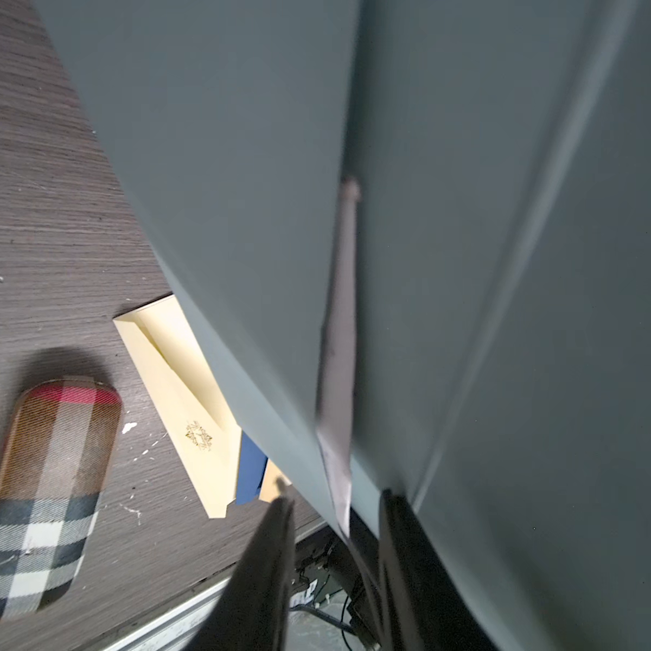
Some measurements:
> If you want to line up with the envelope at pixel column 155, row 331, is it a left or a right move?
A. right B. left
B
> Would the hand remain short of the envelope at pixel column 155, row 331 following a 290 mm forward move along its axis?
A. Yes B. No
B
